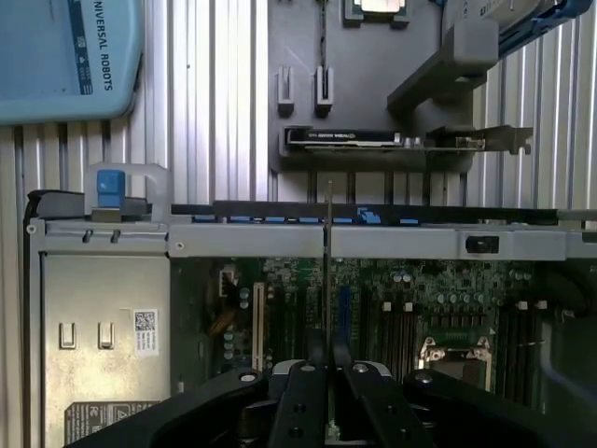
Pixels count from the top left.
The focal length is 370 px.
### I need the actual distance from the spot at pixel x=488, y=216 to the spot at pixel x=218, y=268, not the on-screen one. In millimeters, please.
268 mm

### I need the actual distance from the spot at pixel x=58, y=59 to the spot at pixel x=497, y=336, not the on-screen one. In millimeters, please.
487 mm

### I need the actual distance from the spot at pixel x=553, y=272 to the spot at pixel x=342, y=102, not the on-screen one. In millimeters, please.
265 mm

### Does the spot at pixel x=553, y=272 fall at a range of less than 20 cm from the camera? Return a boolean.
false

